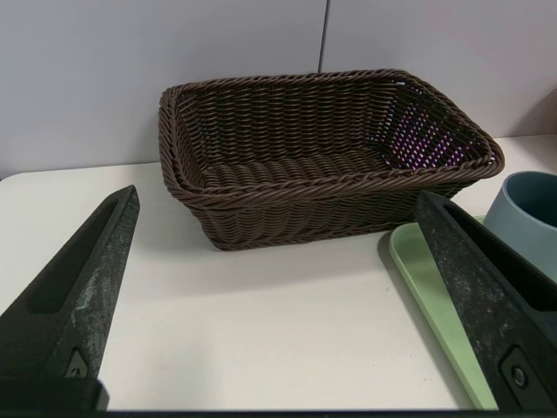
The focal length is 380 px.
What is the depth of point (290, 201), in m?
0.294
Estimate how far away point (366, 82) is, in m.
0.435
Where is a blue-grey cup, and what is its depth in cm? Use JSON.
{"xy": [553, 234], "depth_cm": 24.5}
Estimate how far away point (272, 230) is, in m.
0.347
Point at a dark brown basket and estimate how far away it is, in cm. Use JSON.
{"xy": [303, 155], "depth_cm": 47.3}
